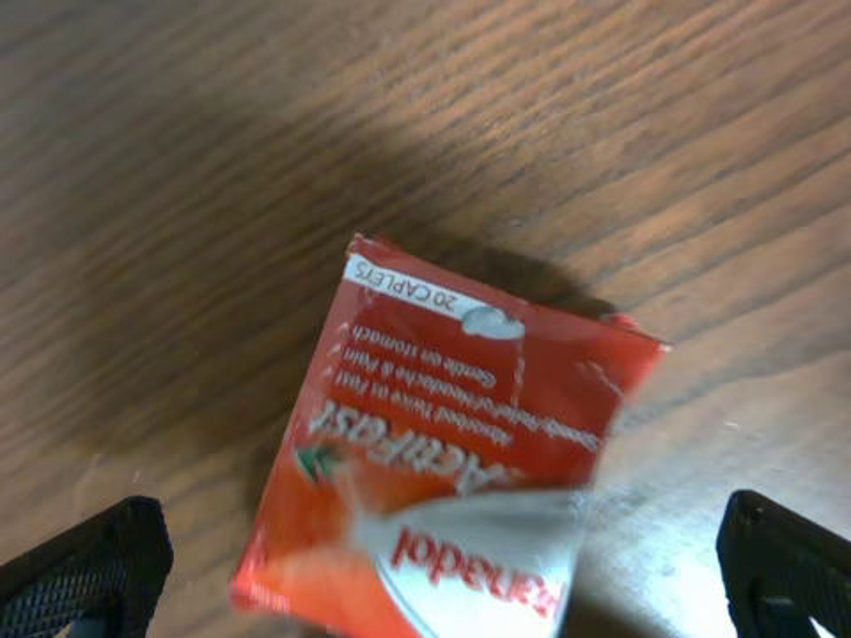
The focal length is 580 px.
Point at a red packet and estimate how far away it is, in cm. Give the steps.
Pixel: (470, 383)
Edges: (290, 415), (578, 515)
Span in pixels = √((578 − 290)² + (515 − 415)²) = 305 px
Physical span ≈ 6.3 cm
Distance from the camera = focal length × physical span ÷ span in pixels = 580 × 6.3 ÷ 305 = 12.0 cm
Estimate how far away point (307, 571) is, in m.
0.121
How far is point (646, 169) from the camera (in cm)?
15.4
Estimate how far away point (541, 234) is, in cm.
15.5
